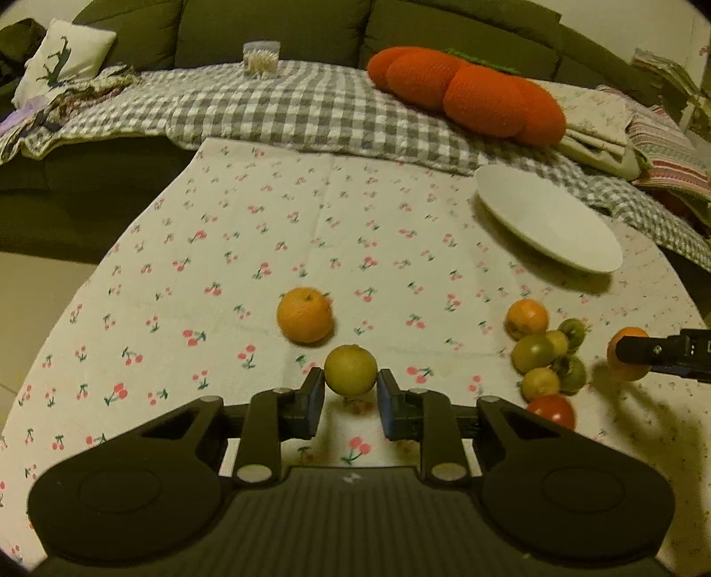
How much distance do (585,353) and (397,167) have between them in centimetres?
31.5

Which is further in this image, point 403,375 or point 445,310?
point 445,310

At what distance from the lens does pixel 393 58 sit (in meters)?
0.431

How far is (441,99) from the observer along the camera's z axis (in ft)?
1.312

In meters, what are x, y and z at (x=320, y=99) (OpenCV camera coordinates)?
(-0.044, -0.283, 0.409)

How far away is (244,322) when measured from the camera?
0.216m

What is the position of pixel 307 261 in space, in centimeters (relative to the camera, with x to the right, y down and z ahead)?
(-3.6, -2.9, 26.6)

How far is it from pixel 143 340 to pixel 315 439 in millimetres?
132

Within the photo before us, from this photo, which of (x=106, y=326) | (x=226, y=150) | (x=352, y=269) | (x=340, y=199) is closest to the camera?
(x=106, y=326)

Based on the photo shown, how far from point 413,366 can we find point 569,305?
188 millimetres

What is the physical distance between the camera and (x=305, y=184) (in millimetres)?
352

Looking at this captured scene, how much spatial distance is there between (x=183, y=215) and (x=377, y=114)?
0.294 metres

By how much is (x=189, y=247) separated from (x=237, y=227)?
5.0 cm

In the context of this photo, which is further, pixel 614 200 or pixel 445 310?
pixel 614 200

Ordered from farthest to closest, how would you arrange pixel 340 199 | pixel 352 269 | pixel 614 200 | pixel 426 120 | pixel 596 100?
pixel 596 100 > pixel 614 200 > pixel 426 120 > pixel 340 199 > pixel 352 269

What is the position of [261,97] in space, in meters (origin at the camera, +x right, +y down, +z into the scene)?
(-0.129, -0.287, 0.399)

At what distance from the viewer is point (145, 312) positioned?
0.206 metres

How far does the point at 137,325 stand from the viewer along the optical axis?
7.77 inches

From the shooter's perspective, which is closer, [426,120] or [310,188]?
[310,188]

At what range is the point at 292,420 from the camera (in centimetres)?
9.8

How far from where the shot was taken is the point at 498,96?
0.369 metres

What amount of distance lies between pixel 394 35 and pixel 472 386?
36.81 inches

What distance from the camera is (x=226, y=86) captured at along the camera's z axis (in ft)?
1.359
